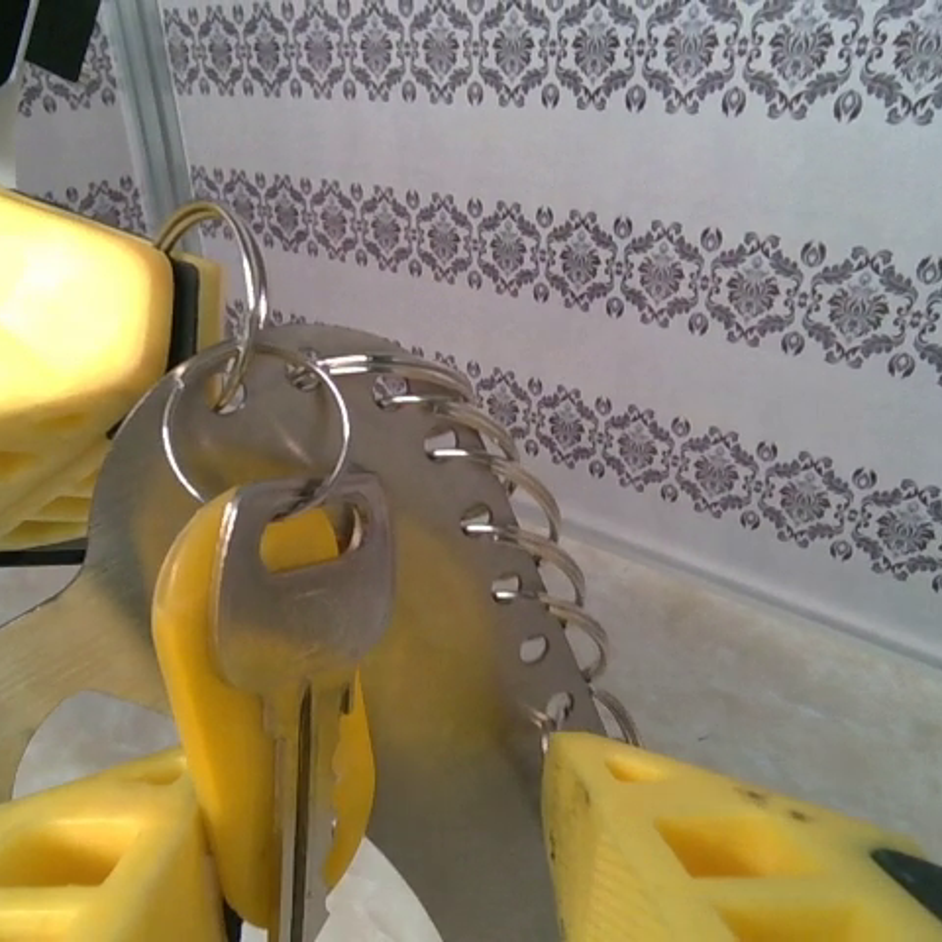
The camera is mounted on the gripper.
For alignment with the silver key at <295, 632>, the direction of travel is left.
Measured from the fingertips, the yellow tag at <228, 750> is 2.9 centimeters away.
